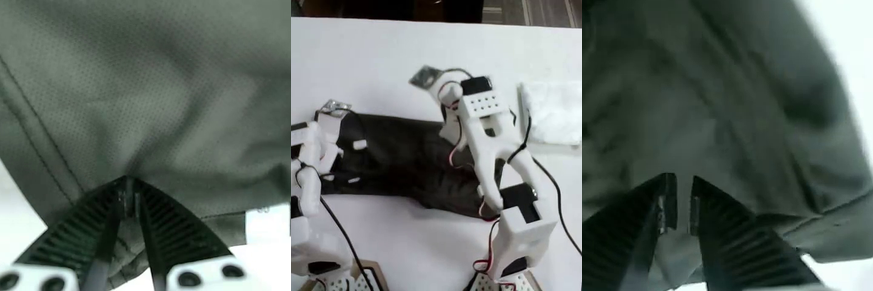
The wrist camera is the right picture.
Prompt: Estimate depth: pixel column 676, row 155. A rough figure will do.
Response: I'd say 17cm.

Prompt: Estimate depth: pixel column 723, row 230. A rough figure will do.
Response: I'd say 10cm.

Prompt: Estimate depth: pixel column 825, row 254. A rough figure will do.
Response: I'd say 20cm.

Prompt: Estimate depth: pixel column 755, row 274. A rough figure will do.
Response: I'd say 9cm.

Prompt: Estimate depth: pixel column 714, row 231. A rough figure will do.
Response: I'd say 10cm.

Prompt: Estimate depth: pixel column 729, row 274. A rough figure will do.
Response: I'd say 9cm.

